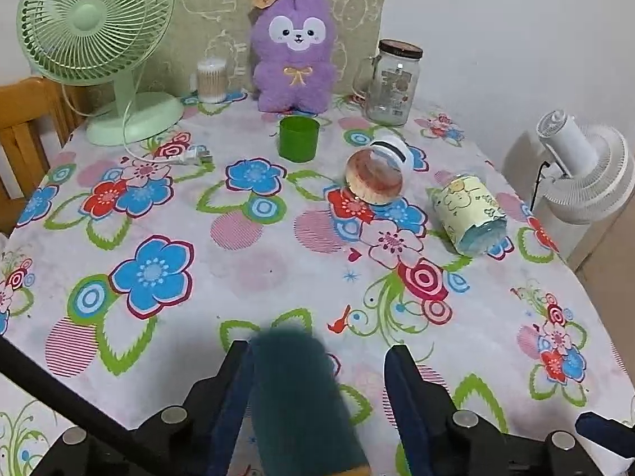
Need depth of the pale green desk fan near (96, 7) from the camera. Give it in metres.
0.257 metres.
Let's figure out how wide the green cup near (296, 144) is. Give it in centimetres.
5.1 centimetres.
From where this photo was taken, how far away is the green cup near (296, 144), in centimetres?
42.4 centimetres.
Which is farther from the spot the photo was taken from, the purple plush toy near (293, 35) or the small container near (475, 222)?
The purple plush toy.
